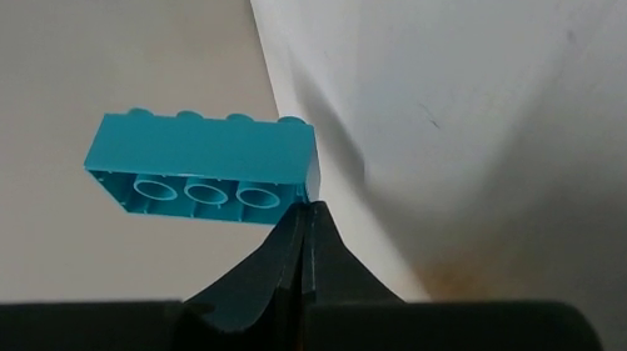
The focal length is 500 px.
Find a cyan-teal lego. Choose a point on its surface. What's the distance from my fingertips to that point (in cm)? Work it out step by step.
Where the fingertips would meet: at (309, 211), depth ≈ 14.9 cm
Cyan-teal lego: at (237, 169), depth ≈ 13.1 cm
Ahead = object depth - fingertip depth = 13.1 - 14.9 = -1.8 cm
Right of the fingertips ≈ -1.8 cm
Down from the fingertips ≈ -1.3 cm
Distance = √(ahead² + right² + down²) = √((-1.8)² + (-1.8)² + (-1.3)²) = 2.9 cm
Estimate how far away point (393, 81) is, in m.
0.09
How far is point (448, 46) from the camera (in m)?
0.06
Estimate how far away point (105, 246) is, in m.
0.29
